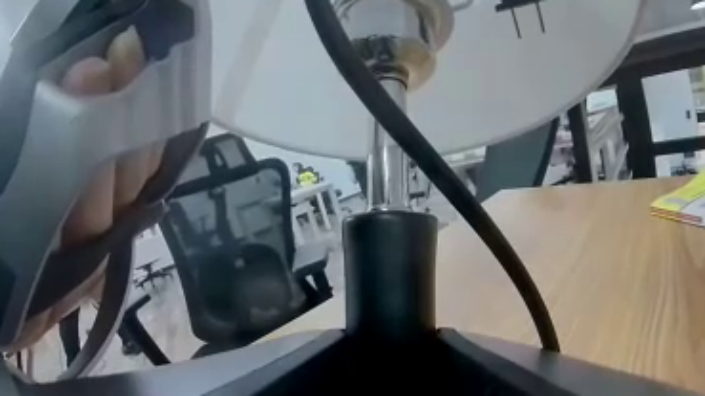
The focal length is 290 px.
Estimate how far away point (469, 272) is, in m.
0.34
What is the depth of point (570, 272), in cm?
26.6
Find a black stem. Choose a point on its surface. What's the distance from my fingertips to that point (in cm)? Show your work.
Where the fingertips would meet: pixel (371, 324), depth ~ 10.7 cm
Black stem: pixel (392, 278), depth ~ 9.5 cm
Ahead = object depth - fingertip depth = 9.5 - 10.7 = -1.2 cm
Right of the fingertips ~ 0.8 cm
Down from the fingertips ~ -2.3 cm
Total distance = sqrt(ahead**2 + right**2 + down**2) = sqrt((-1.2)**2 + 0.8**2 + (-2.3)**2) = 2.7 cm
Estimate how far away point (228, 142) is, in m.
0.97
